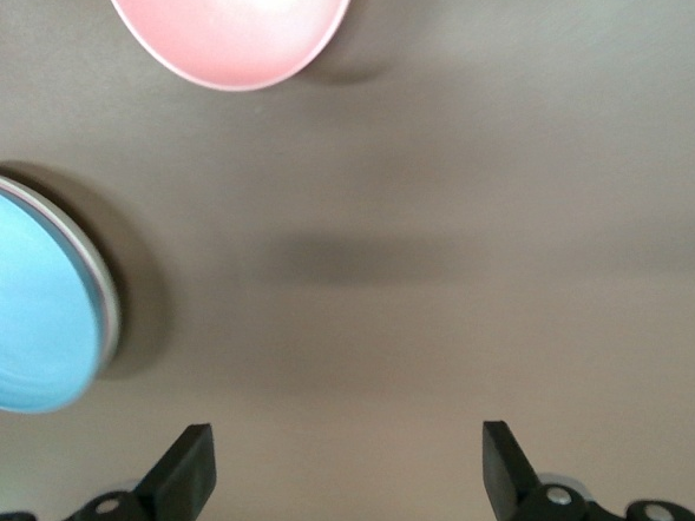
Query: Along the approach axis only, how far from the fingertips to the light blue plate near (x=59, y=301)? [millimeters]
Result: about 204 mm
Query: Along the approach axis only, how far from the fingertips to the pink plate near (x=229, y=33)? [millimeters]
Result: about 136 mm
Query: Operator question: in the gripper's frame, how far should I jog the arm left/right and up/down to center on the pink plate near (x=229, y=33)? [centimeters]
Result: 8.0 cm to the left; 18.5 cm up
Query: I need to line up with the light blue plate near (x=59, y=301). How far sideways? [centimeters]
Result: 24.5 cm to the left
